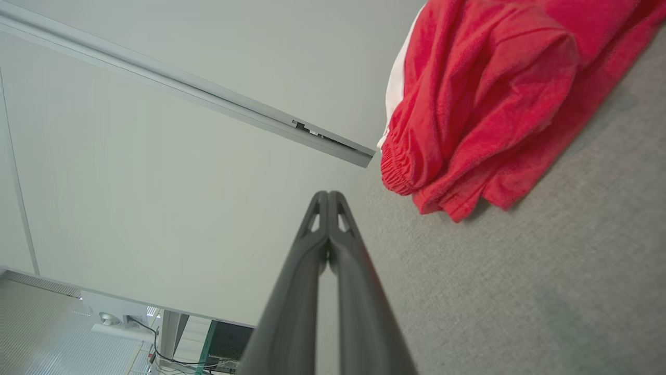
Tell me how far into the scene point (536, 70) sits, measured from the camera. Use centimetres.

12.3 centimetres

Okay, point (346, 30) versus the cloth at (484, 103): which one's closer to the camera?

The cloth at (484, 103)

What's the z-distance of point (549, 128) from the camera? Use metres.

0.149 metres

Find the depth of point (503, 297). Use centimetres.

15.6 centimetres

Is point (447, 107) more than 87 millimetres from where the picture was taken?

Yep

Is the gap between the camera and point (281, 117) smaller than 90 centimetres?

Yep

